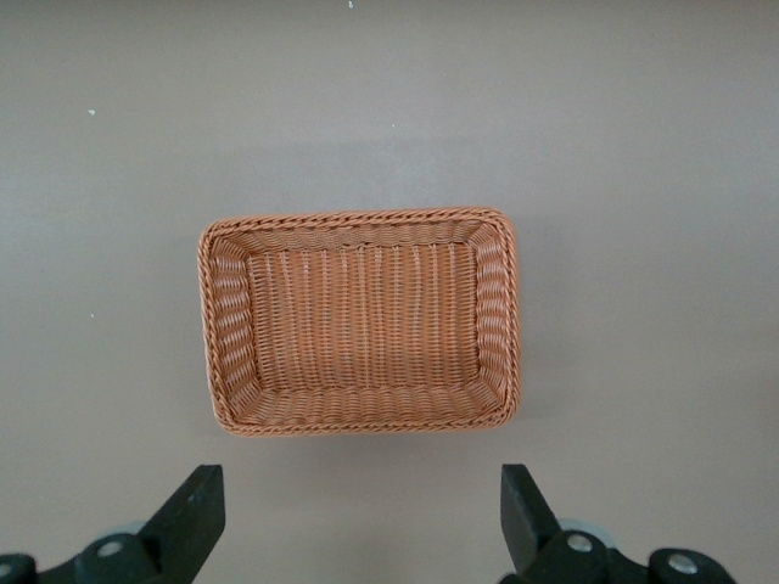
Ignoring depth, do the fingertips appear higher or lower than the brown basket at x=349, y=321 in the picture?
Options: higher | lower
lower
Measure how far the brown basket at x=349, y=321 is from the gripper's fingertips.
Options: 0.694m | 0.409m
0.409m
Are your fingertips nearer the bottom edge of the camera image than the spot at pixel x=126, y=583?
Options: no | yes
no
